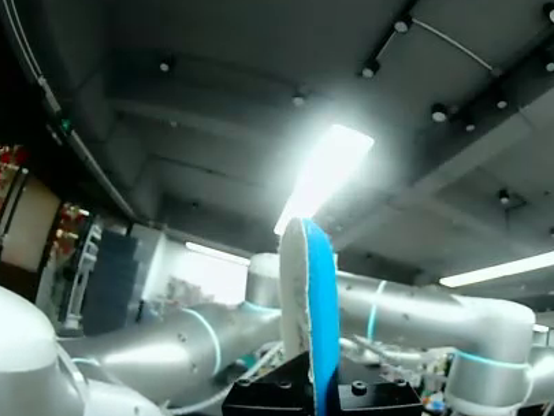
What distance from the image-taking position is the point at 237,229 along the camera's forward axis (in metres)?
6.536

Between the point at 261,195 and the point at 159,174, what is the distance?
2097 millimetres

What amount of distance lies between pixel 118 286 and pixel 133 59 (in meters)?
2.564

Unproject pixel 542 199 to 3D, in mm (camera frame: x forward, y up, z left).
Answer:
(2735, 312, -3570)

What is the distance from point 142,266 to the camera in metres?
1.739

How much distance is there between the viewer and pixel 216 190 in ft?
17.676

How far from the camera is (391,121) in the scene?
9.076 feet

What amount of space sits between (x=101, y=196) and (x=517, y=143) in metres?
6.801

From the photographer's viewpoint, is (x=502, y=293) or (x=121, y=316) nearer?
(x=121, y=316)

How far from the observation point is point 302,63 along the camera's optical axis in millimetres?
2443

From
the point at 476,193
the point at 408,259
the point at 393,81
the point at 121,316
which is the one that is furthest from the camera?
the point at 408,259

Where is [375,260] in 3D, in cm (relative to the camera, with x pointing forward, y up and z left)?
(615.5, -116.5, -220.7)

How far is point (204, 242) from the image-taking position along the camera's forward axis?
641.2cm

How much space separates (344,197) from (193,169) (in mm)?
2577

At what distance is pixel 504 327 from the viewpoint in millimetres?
287

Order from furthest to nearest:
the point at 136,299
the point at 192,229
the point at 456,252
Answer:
the point at 192,229, the point at 456,252, the point at 136,299

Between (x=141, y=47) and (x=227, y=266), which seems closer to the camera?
(x=141, y=47)

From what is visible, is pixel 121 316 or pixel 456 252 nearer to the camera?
pixel 121 316

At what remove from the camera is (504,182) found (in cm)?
287.1

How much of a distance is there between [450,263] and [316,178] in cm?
443.0

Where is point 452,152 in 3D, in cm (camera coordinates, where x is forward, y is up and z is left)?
(239.9, 60.2, -164.8)

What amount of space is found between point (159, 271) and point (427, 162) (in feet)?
19.796

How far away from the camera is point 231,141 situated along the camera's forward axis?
388.8 cm
